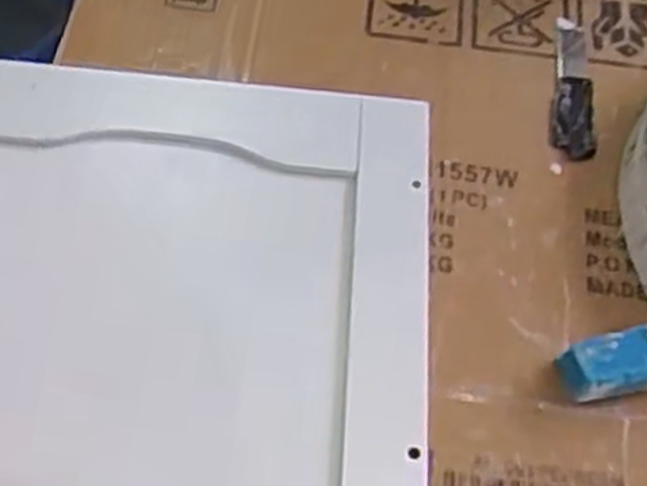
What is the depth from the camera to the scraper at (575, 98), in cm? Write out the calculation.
Edge pixels: (565, 17), (574, 162)
Actual span across the view ≈ 8.8 cm
Span in pixels = √((574 - 565)² + (162 - 17)²) = 145 px
Focal length ≈ 950 px
Depth = focal length × actual span / span in pixels = 950 × 8.8 / 145 = 57.7 cm
